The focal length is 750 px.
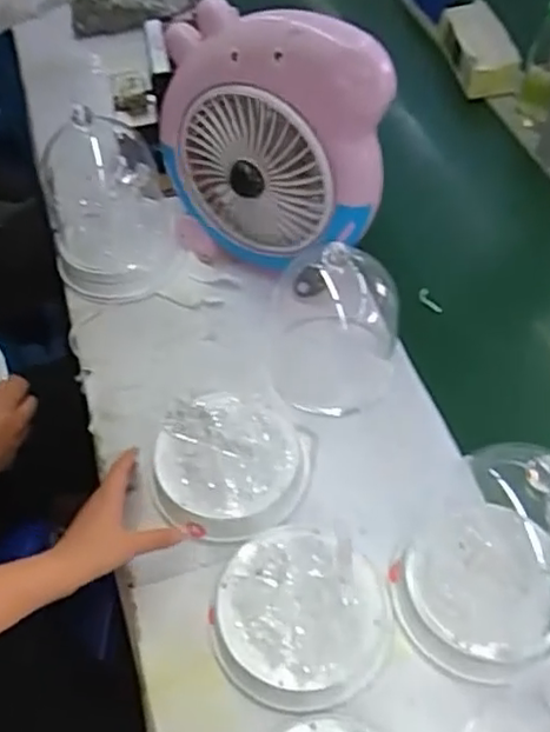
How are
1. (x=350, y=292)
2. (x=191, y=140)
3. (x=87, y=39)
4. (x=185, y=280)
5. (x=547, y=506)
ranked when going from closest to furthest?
(x=547, y=506) < (x=350, y=292) < (x=191, y=140) < (x=185, y=280) < (x=87, y=39)

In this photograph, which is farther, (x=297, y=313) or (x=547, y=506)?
(x=297, y=313)

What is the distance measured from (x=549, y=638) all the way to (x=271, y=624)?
0.722 feet

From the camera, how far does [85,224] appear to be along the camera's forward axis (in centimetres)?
84.8

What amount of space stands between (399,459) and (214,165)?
0.38 meters

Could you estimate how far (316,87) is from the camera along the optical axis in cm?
67.8

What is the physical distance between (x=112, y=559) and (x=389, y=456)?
306 mm

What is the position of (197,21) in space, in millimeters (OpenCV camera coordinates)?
(-83, -369, 796)

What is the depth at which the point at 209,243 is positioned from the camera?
2.947ft

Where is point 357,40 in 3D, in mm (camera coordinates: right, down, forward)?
(74, -292, 671)

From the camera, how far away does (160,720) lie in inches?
23.93

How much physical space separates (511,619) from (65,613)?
0.55 metres

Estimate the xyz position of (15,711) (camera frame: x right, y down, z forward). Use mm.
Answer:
(-305, 407, 871)

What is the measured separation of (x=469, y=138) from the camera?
3.897 feet

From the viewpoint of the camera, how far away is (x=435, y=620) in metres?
0.62

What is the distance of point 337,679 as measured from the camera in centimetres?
59.3

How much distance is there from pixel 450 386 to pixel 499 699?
0.75 metres

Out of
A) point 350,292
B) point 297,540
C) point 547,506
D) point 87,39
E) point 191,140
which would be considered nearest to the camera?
point 547,506

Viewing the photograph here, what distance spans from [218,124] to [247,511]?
401 millimetres

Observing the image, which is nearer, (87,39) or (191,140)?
(191,140)

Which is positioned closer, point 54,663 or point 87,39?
point 54,663

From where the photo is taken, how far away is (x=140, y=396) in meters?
0.81

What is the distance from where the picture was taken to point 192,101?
773 mm
